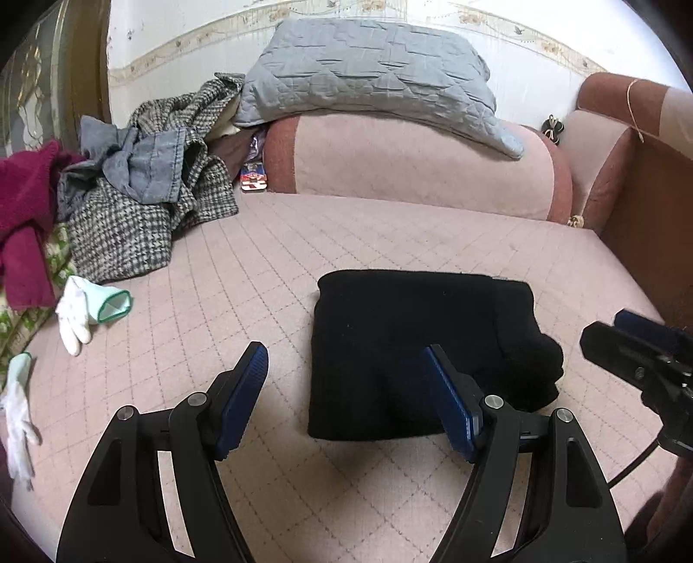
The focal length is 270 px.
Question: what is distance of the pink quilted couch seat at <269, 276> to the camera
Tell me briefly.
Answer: The depth is 31.6 cm.

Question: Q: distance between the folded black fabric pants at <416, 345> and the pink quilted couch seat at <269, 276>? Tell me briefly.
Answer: Roughly 20.2 cm.

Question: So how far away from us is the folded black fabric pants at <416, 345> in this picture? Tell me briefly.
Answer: About 18.2 cm.

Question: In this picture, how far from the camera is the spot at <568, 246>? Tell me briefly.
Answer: I'd estimate 39.7 cm.

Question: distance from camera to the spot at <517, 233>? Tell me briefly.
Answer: 42.3 cm.

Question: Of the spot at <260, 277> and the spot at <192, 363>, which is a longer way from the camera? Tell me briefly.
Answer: The spot at <260, 277> is deeper.

